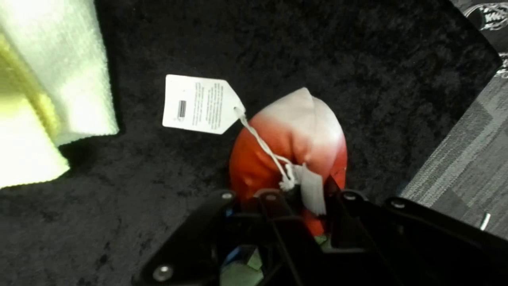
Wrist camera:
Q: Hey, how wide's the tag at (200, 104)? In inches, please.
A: roughly 1.3 inches
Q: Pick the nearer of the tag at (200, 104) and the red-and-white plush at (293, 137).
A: the red-and-white plush
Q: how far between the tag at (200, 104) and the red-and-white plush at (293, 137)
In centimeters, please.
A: roughly 6.6 centimeters
